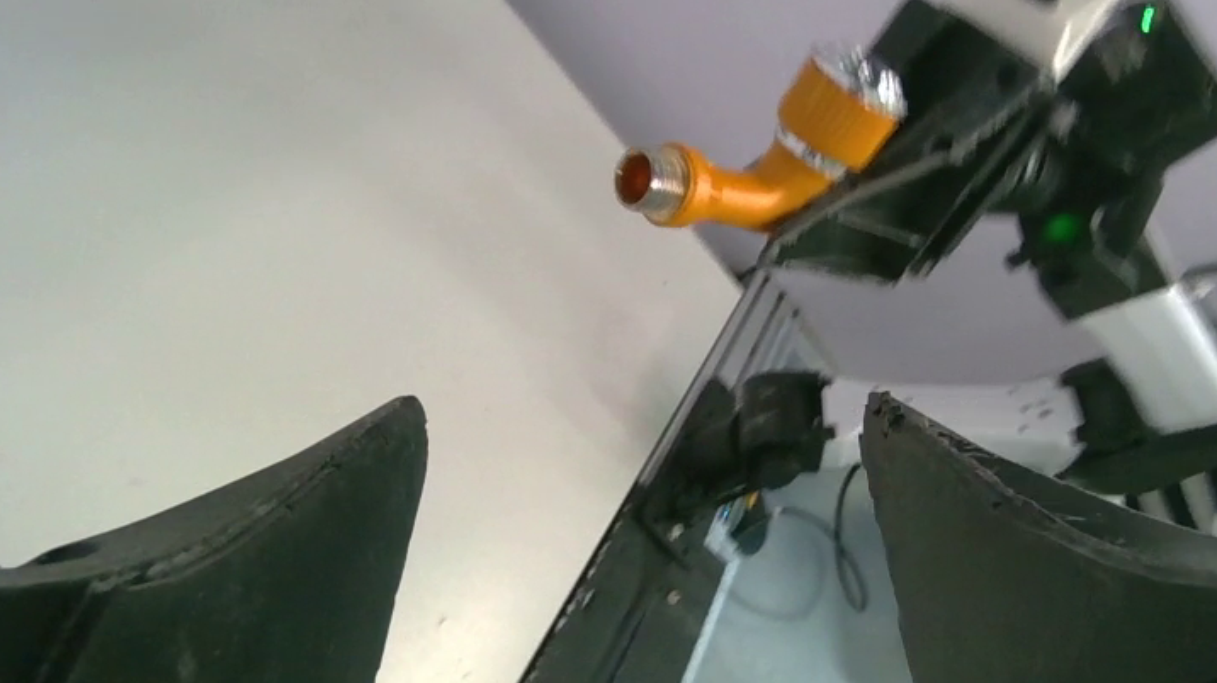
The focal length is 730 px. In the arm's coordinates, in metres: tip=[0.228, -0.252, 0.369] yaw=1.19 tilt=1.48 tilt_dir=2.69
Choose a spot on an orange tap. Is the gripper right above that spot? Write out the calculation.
Orange tap: at (840, 109)
Going straight down, the gripper lands at: (199, 643)
Offset right in the picture ≈ 0.065 m
Offset up in the picture ≈ 0.122 m
Picture right, in the arm's axes = (cos(yaw), sin(yaw)) = (cos(1.19), sin(1.19)) = (0.372, 0.928)
Picture up, in the arm's axes = (-sin(yaw), cos(yaw)) = (-0.928, 0.372)
Move = offset right × picture right + offset up × picture up = 0.065 × (0.372, 0.928) + 0.122 × (-0.928, 0.372) = (-0.089, 0.106) m
Goal = tip + move = (0.228, -0.252) + (-0.089, 0.106) = (0.139, -0.146) m
Distance to move = √((-0.089)² + 0.106²) = 0.138 m
Lined up (within 0.02 m)? 0.138 ≥ 0.02, so no
